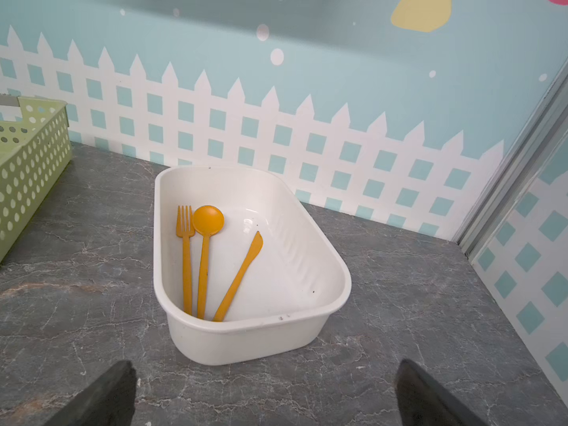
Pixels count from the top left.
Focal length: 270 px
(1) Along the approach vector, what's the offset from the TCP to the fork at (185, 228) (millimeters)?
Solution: about 244 mm
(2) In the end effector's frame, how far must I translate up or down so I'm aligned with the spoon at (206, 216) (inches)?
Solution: down 2.3 in
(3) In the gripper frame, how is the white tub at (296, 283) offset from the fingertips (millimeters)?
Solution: right 39 mm, then down 100 mm, then forward 180 mm
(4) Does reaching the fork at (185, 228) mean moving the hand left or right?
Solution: left
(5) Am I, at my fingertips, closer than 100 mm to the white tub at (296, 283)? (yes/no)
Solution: no
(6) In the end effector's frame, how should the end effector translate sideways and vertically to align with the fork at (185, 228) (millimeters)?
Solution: left 98 mm, then down 68 mm
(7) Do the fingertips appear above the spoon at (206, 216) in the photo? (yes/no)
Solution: no
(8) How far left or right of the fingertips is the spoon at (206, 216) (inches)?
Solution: left 2.8 in
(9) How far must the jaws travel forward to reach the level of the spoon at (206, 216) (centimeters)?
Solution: about 25.5 cm
